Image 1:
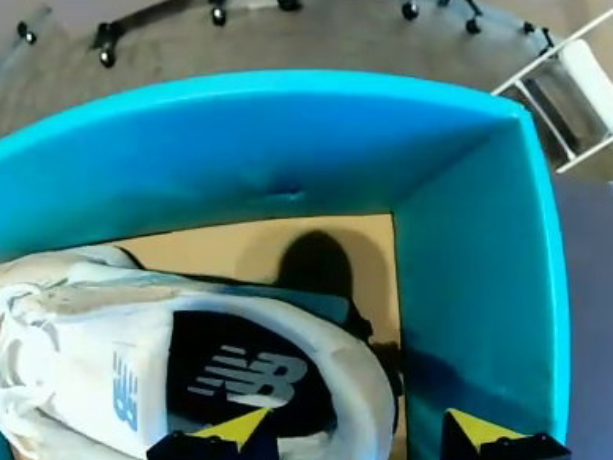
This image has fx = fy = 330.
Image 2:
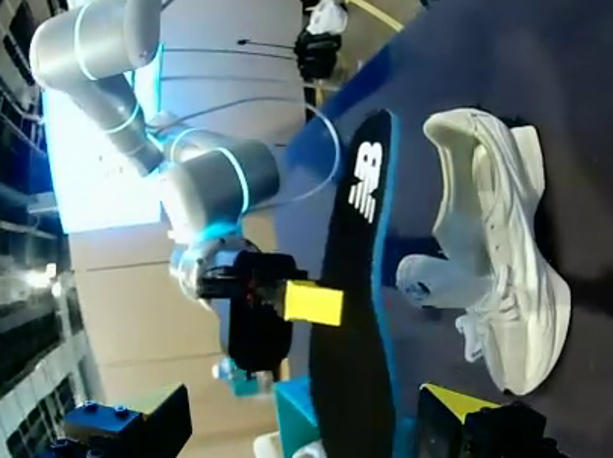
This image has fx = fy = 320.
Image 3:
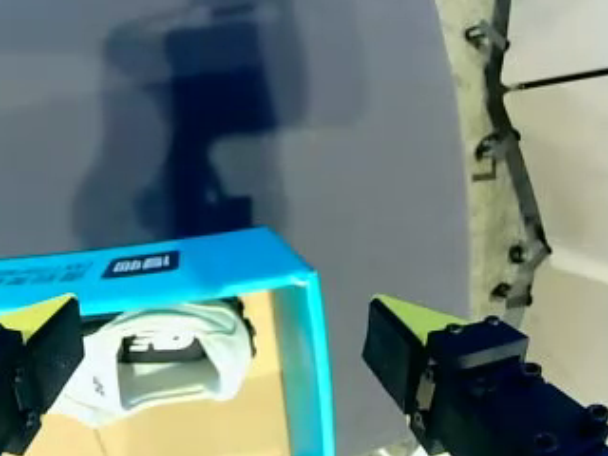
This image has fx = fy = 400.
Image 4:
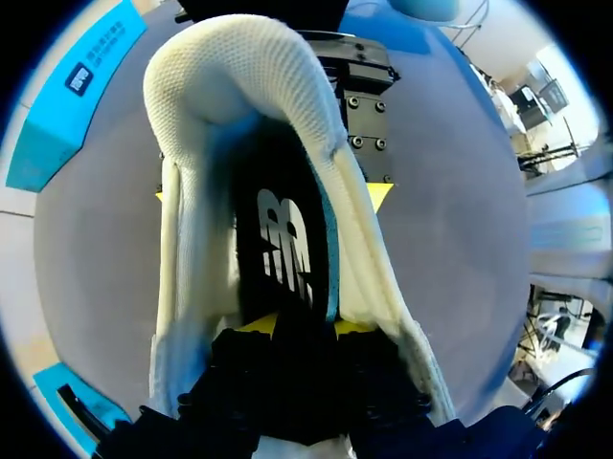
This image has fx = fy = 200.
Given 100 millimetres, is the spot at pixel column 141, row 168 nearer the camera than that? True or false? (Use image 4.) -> false
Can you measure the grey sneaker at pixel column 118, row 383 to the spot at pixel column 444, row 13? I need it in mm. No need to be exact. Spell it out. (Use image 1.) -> one thousand eight hundred thirteen millimetres
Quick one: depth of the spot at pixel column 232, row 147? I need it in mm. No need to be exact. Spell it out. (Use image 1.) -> one hundred nine millimetres
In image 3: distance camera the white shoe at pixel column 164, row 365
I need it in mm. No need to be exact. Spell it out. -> three hundred nineteen millimetres
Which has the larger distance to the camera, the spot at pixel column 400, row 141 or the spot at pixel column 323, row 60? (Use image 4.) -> the spot at pixel column 400, row 141
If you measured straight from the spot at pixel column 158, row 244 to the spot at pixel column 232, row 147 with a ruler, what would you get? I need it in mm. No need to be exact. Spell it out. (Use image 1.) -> one hundred twenty-four millimetres
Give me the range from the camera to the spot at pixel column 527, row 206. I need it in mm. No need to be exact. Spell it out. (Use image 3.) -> one thousand four hundred seventy-three millimetres
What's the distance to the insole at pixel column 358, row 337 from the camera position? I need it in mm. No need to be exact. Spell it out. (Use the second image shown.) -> one hundred eighty millimetres
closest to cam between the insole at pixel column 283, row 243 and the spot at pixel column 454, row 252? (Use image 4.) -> the insole at pixel column 283, row 243
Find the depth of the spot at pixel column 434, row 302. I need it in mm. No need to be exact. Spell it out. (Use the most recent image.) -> one hundred forty-one millimetres
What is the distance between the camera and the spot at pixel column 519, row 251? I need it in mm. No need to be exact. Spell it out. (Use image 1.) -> ninety-one millimetres
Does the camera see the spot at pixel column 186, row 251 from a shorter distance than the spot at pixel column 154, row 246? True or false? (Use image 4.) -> true
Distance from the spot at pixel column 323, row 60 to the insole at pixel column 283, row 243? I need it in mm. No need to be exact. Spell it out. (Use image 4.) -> ninety-four millimetres
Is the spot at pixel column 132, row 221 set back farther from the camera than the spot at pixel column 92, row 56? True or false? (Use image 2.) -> true
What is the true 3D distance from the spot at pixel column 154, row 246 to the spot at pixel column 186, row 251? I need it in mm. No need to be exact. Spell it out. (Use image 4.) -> one hundred twelve millimetres
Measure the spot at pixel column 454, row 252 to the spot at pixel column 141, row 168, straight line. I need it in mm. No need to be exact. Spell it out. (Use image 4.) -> two hundred ninety-seven millimetres
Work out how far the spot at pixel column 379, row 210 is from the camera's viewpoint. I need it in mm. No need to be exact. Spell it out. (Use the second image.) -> one hundred seventy-seven millimetres
